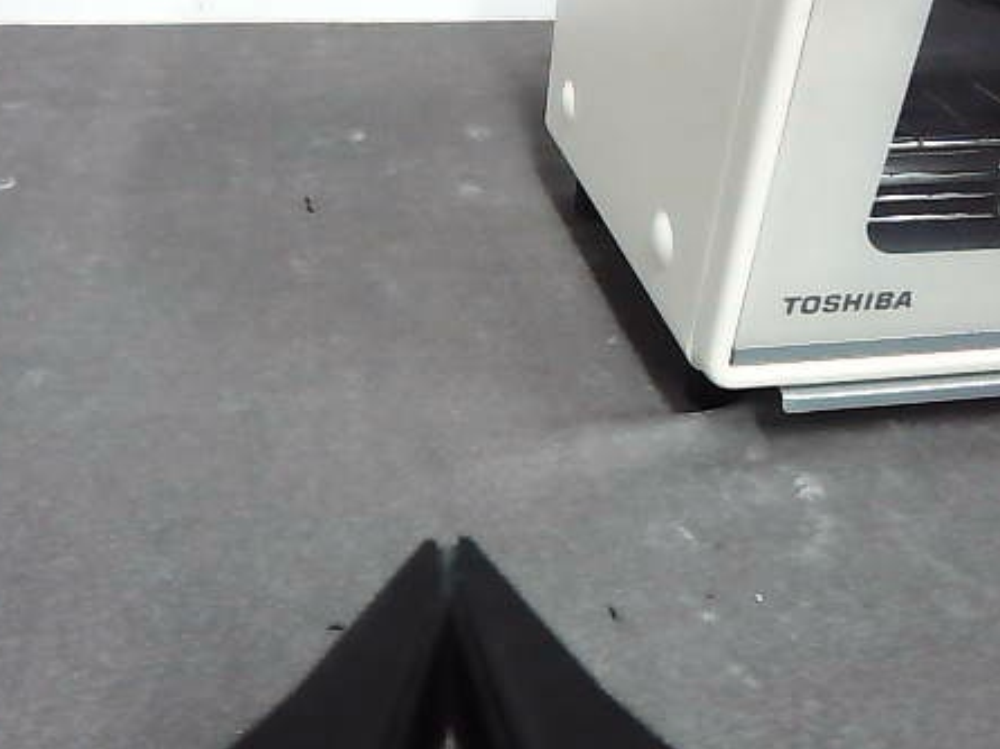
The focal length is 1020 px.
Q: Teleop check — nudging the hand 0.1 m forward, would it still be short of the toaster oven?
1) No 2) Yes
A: 2
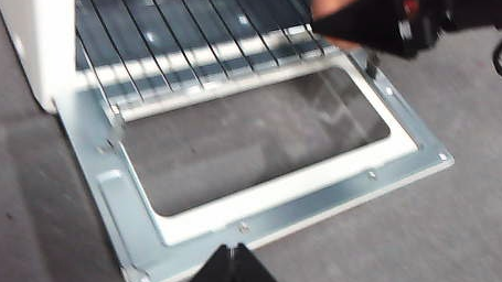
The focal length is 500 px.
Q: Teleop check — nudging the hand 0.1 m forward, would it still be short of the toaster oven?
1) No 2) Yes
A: 2
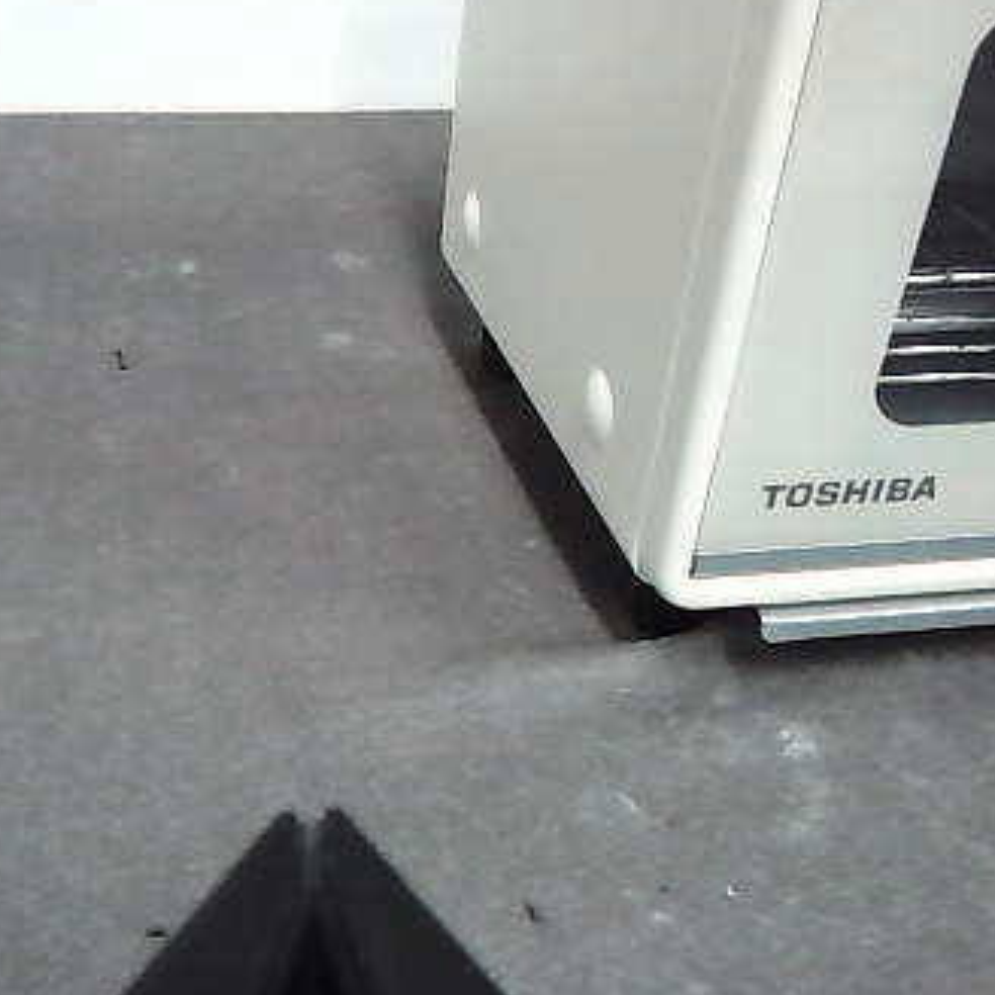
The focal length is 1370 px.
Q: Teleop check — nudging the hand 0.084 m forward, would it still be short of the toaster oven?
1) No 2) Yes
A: 2
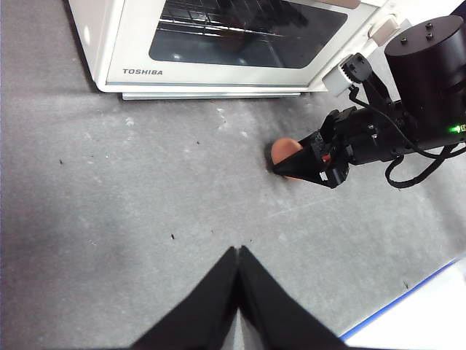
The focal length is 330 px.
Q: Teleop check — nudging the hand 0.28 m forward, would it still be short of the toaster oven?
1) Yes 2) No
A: 2
